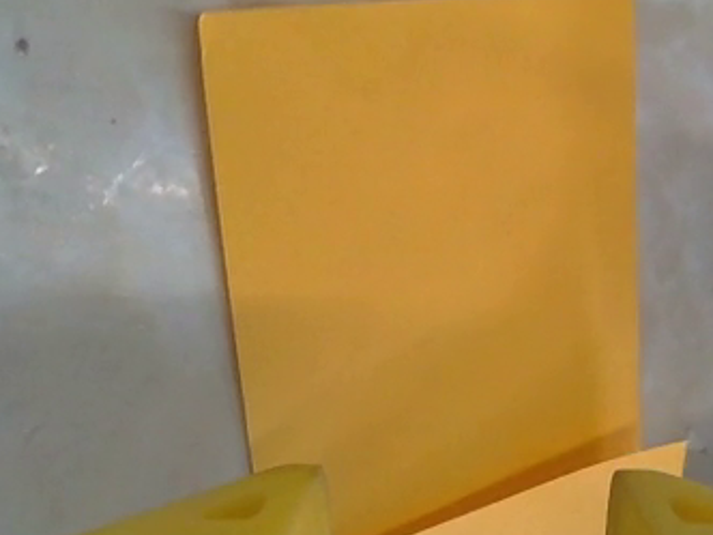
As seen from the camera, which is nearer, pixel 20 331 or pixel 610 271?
pixel 20 331

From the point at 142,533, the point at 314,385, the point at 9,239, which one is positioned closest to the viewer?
the point at 142,533

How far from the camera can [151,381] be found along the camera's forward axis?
0.455 feet

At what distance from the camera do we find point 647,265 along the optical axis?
0.206 metres

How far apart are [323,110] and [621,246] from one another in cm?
8.9

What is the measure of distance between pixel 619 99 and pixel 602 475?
0.092 m

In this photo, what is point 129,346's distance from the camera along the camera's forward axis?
13.6 cm

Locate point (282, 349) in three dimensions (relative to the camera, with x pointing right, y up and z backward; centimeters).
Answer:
(-1.2, -1.4, -15.0)

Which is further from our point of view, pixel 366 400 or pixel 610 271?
pixel 610 271

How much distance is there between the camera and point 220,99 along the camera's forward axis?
136 mm

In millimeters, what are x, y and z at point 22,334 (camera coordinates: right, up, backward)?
(-47, -9, -127)

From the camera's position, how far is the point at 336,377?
6.21 inches

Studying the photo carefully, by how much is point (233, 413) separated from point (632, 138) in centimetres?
11.2

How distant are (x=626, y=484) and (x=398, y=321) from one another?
82 mm

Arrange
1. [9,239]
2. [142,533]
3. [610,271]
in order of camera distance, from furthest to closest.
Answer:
[610,271], [9,239], [142,533]

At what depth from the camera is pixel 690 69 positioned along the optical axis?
8.07 inches

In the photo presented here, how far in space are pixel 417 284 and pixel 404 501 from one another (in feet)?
0.143

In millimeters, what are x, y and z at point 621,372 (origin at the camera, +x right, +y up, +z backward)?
(66, -26, -205)

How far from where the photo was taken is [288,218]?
5.78 inches

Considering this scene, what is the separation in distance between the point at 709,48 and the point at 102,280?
0.529ft

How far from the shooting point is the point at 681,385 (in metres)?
0.223

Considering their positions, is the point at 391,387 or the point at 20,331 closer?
the point at 20,331

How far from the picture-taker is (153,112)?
0.131m
